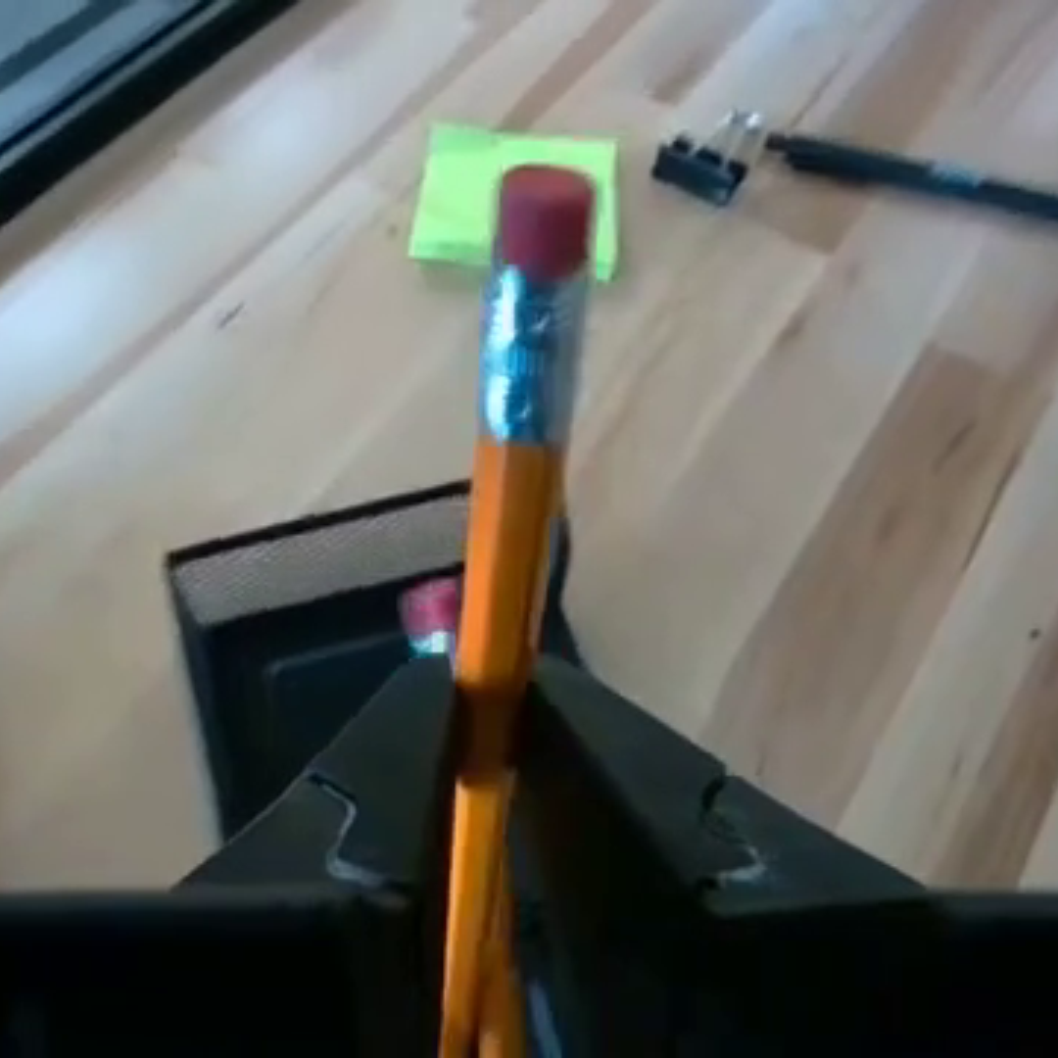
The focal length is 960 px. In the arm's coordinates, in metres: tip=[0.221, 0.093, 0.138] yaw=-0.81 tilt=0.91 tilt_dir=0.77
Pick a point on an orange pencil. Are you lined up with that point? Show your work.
Orange pencil: pixel (504, 501)
Going straight down, the gripper lands at: (502, 702)
Offset right in the picture ~ -0.002 m
Offset up in the picture ~ 0.004 m
Picture right, in the arm's axes = (cos(yaw), sin(yaw)) = (cos(-0.81), sin(-0.81)) = (0.689, -0.724)
Picture up, in the arm's axes = (-sin(yaw), cos(yaw)) = (0.724, 0.689)
Move = offset right * picture right + offset up * picture up = -0.002 * (0.689, -0.724) + 0.004 * (0.724, 0.689) = (0.002, 0.004) m
Target = tip + move = (0.221, 0.093) + (0.002, 0.004) = (0.223, 0.097) m
Distance to move = sqrt(0.002**2 + 0.004**2) = 0.004 m
Lined up (within 0.02 m)? 0.004 < 0.02, so yes
